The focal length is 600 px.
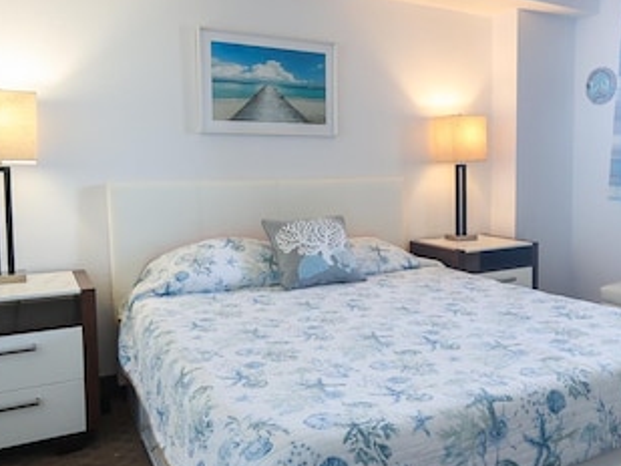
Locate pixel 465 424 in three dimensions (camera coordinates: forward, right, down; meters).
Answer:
(1.38, 0.37, 0.45)

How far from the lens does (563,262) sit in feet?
13.7

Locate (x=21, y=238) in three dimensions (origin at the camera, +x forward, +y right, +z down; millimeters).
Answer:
(3081, -1301, 19)

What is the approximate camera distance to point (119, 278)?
10.3 ft

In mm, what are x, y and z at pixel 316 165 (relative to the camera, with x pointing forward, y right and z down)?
(3615, 55, -401)

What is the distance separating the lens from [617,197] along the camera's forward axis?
3655 millimetres

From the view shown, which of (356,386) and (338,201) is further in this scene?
(338,201)

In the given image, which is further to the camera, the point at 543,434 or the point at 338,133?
the point at 338,133

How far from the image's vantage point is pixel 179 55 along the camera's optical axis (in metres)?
3.27

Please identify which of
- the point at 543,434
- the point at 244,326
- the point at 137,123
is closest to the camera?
the point at 543,434

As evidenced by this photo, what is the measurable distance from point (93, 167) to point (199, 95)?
0.63 metres

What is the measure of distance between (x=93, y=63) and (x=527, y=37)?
8.63 feet

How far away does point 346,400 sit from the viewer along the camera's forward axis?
1468 mm

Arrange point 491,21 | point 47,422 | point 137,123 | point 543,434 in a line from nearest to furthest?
1. point 543,434
2. point 47,422
3. point 137,123
4. point 491,21

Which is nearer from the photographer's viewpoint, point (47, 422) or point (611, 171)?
point (47, 422)

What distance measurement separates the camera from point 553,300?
7.80ft

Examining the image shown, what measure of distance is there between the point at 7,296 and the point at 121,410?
83 cm

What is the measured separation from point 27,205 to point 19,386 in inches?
35.1

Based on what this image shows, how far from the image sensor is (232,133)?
3.39 meters

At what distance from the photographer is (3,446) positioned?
2579 mm

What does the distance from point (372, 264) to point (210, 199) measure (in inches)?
36.3

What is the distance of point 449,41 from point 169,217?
214cm

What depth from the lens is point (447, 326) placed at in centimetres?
209
